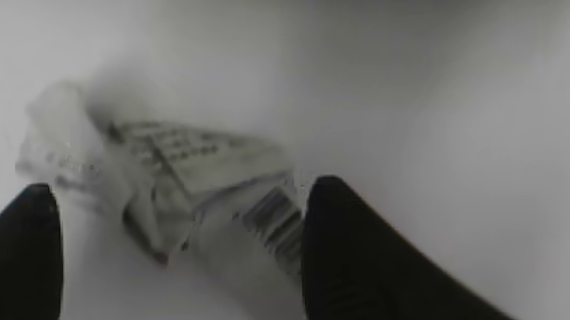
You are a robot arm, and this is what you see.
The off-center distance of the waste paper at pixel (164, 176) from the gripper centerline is 0.5 centimeters to the left.
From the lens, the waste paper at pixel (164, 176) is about 15.3 centimeters away.
